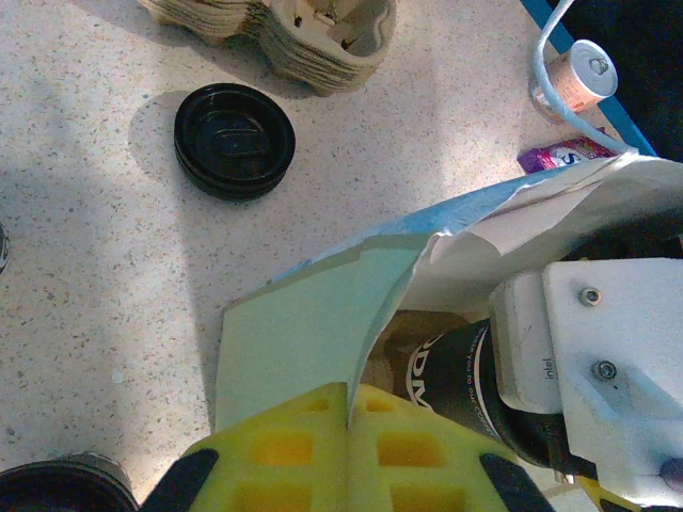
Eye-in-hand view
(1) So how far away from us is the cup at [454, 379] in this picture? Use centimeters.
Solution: 23.2 cm
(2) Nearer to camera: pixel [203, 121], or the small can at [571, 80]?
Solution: pixel [203, 121]
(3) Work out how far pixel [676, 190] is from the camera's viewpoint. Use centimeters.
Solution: 12.3 cm
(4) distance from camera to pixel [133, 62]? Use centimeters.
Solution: 33.9 cm
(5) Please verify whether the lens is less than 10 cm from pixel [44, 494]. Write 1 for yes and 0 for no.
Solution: 0
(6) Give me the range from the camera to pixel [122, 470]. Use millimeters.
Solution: 268 mm
